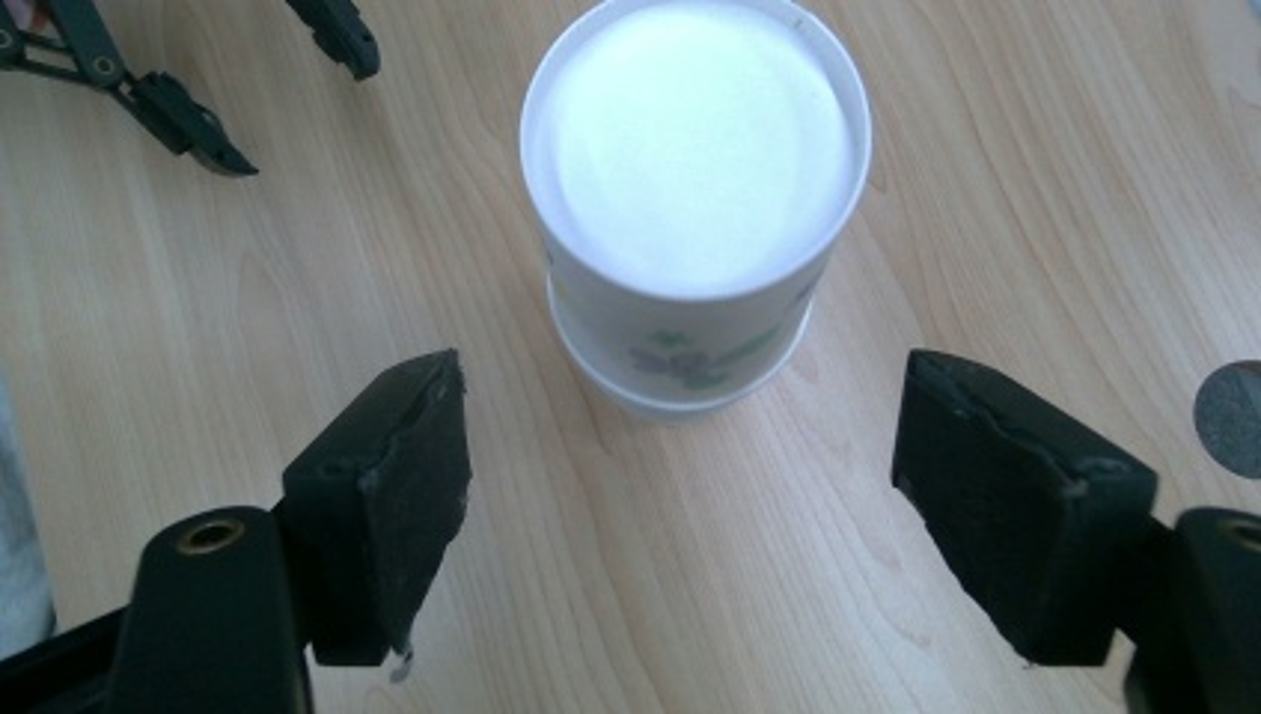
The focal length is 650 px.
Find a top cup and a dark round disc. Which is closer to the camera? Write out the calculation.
Top cup: at (691, 191), depth ≈ 11.3 cm
Dark round disc: at (1229, 415), depth ≈ 26.7 cm
Depths: 11.3 < 26.7
Closer to the camera: top cup
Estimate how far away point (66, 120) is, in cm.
31.6
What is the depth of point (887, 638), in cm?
26.4
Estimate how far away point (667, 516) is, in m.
0.276
